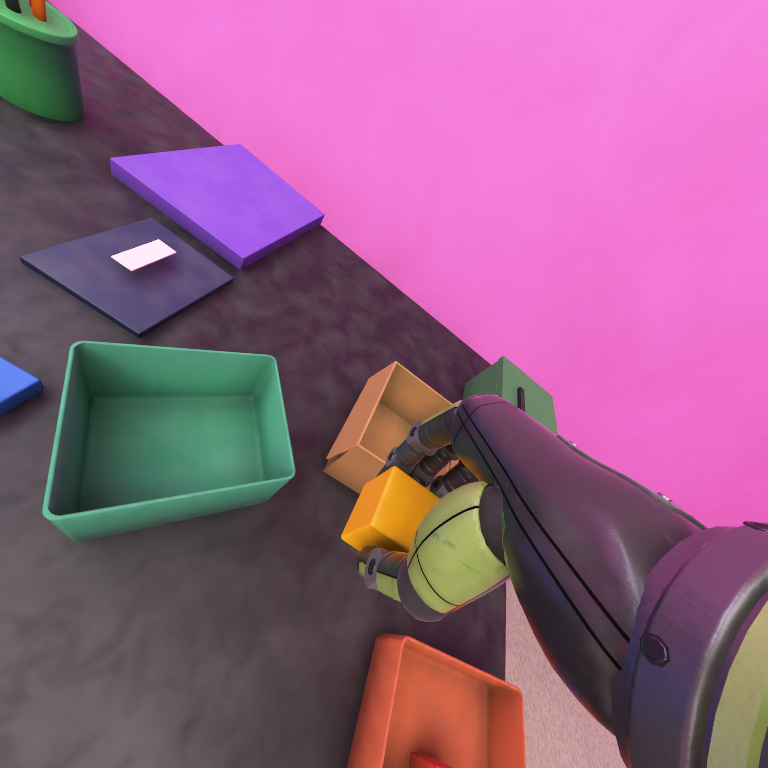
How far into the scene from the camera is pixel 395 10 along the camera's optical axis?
60.3 cm

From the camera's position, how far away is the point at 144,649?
224 mm

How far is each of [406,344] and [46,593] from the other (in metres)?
0.538

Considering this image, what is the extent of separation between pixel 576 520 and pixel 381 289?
0.644 meters

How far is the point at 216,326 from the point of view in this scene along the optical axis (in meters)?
0.394

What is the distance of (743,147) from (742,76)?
0.118 m

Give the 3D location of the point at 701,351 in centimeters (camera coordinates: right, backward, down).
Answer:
(88.8, -83.5, -9.1)

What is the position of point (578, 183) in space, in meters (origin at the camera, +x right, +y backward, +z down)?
(0.448, -0.687, -0.462)

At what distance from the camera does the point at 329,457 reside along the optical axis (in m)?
0.344

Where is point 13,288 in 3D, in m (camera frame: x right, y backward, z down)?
(-0.366, -0.295, -0.094)

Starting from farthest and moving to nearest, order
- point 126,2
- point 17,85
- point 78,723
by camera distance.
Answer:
point 126,2
point 17,85
point 78,723

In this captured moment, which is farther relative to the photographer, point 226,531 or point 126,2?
point 126,2

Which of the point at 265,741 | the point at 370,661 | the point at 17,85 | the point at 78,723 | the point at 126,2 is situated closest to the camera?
the point at 78,723

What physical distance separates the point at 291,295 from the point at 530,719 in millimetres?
1715

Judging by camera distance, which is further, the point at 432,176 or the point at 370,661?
the point at 432,176

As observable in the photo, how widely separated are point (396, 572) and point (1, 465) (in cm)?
32.2

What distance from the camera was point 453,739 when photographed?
0.979ft

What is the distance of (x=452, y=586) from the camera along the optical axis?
0.305ft

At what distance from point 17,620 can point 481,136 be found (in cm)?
99.3

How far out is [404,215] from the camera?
0.840 m

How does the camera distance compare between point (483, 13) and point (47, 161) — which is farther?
point (483, 13)

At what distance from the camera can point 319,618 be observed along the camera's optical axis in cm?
29.2

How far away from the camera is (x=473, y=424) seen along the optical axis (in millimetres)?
118
